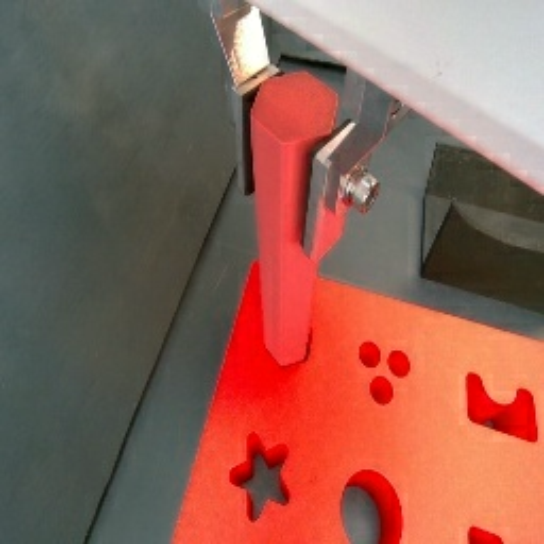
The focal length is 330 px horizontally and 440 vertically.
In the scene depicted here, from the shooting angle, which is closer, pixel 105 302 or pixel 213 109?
pixel 105 302

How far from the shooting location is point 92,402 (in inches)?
9.73

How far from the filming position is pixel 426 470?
0.657 ft

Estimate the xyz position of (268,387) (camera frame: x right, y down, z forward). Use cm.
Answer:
(0.2, 5.8, 22.6)

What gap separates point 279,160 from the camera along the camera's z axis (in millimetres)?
120

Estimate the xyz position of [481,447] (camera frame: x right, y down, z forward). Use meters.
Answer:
(0.134, 0.081, 0.204)

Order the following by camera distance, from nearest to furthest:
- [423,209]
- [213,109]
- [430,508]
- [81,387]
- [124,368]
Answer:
[430,508] < [81,387] < [124,368] < [423,209] < [213,109]

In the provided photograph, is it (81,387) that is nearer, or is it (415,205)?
(81,387)

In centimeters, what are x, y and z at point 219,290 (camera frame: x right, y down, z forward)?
(-4.4, 1.1, 31.9)

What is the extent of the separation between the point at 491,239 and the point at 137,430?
0.999 feet

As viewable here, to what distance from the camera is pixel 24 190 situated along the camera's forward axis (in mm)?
234

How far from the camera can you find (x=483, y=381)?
22.1 centimetres

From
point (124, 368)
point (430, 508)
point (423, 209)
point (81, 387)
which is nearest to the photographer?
point (430, 508)

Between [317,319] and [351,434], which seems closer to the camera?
[351,434]

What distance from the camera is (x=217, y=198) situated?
354 millimetres

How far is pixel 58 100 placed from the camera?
25.6 cm

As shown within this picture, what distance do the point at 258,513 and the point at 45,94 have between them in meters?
0.274

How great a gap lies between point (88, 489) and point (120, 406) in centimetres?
4.7

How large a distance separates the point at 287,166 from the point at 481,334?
0.194 m

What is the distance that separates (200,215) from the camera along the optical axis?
336mm

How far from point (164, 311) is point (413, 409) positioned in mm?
207

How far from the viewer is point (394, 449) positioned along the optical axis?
20.6 cm

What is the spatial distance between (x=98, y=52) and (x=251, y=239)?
0.184 meters
